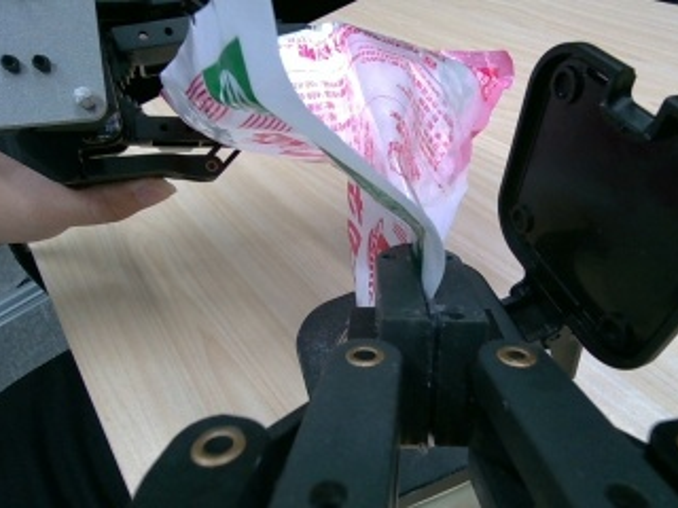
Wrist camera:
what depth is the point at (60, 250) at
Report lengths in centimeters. 36.2 centimeters
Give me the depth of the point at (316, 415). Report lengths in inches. 2.3 inches
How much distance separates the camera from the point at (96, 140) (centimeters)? 18.7 centimeters
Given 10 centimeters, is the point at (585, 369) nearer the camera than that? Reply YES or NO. NO
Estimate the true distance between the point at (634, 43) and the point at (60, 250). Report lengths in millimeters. 516 millimeters
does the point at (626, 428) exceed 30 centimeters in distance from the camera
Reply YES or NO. NO
